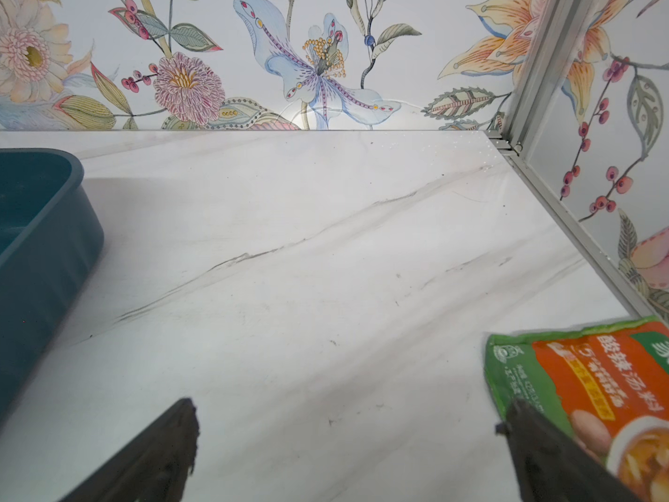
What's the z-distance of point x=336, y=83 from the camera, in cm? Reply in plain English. Point x=336, y=83 lies at roughly 43 cm from the camera.
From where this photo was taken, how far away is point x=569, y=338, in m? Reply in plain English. Point x=569, y=338 appears at a camera distance of 0.20 m.
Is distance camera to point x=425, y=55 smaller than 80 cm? yes
